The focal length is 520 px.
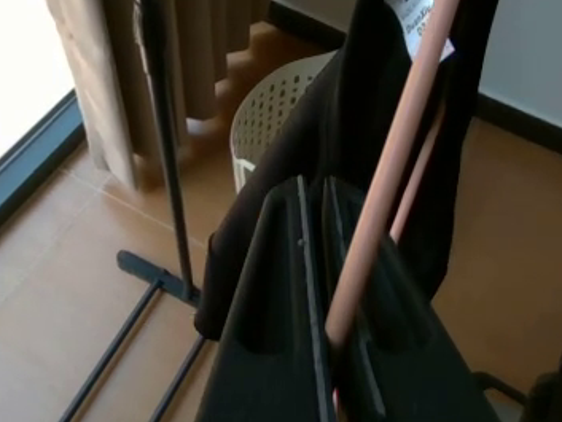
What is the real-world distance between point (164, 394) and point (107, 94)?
0.642 m

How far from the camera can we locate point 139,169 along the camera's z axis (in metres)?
1.387

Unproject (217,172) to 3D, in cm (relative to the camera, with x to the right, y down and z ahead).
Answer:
(-17.6, -10.6, 142.8)

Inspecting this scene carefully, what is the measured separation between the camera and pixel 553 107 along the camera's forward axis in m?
1.453

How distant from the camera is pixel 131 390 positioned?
1.106 meters

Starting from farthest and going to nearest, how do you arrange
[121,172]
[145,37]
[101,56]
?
1. [121,172]
2. [101,56]
3. [145,37]

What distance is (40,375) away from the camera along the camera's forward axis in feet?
3.613

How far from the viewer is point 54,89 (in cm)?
137.4

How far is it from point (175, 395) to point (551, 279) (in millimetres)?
972

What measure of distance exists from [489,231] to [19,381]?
3.914ft

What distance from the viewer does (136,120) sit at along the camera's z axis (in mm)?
1170

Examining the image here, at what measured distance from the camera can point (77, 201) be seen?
1.321 meters

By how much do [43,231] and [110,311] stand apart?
27.8 cm

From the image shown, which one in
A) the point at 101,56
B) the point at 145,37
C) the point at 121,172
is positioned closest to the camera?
the point at 145,37

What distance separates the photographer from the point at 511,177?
1.469 meters

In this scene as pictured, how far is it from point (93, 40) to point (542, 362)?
3.903ft

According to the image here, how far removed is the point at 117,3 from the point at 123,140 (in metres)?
0.356

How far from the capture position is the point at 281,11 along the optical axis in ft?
5.425

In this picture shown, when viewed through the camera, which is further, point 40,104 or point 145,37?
point 40,104

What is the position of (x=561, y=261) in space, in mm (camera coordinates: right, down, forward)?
(733, 134, 1347)

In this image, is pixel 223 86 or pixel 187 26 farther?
pixel 223 86

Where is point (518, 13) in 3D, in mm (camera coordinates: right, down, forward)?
(600, -499, 1308)

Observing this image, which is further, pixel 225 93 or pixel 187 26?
pixel 225 93
